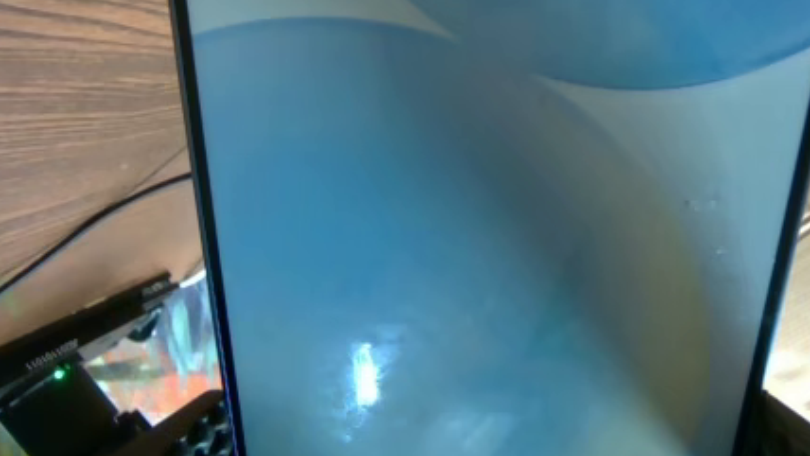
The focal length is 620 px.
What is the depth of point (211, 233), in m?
0.08
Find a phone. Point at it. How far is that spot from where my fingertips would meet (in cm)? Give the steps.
Where the fingertips would meet: pixel (463, 427), depth: about 9.5 cm
Phone: pixel (508, 55), depth: about 7.3 cm
Ahead = object depth - fingertip depth = 7.3 - 9.5 = -2.2 cm
Right of the fingertips: about 0.6 cm
Down from the fingertips: about -5.2 cm
Distance = sqrt(ahead^2 + right^2 + down^2) = sqrt((-2.2)^2 + 0.6^2 + (-5.2)^2) = 5.7 cm
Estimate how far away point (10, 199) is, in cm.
27.0
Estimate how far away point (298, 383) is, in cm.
8.9
